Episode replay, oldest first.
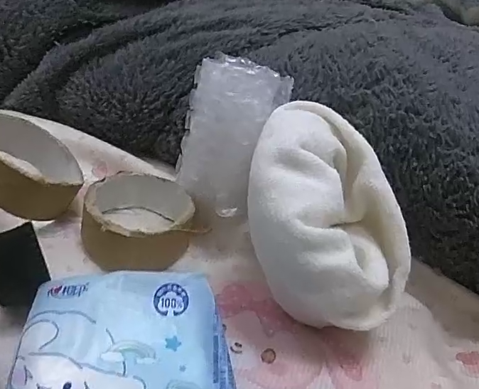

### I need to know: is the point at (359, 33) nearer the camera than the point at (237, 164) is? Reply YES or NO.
NO.

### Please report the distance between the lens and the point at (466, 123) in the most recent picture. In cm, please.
Looks like 15.9 cm.

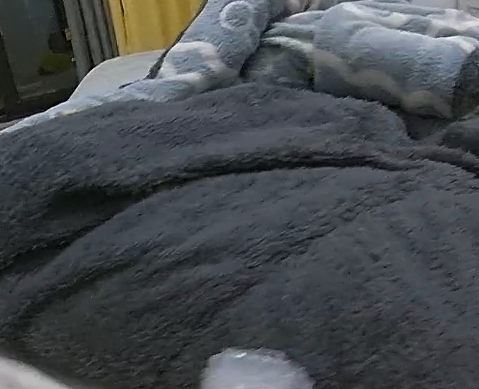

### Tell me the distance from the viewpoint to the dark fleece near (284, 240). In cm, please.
Somewhere near 21.1 cm.

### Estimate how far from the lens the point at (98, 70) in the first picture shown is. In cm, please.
Roughly 24.0 cm from the viewpoint.

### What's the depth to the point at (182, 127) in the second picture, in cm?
Its depth is about 30.4 cm.

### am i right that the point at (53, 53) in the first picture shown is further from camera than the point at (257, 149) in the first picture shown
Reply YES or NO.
YES.

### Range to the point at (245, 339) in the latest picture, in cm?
The camera is 18.2 cm from the point at (245, 339) in the latest picture.

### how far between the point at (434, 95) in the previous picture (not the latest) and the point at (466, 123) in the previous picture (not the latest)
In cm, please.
~1.8 cm

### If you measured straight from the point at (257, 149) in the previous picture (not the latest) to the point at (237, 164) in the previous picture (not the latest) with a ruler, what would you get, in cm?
~3.6 cm

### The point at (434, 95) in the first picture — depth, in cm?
Close to 16.8 cm.

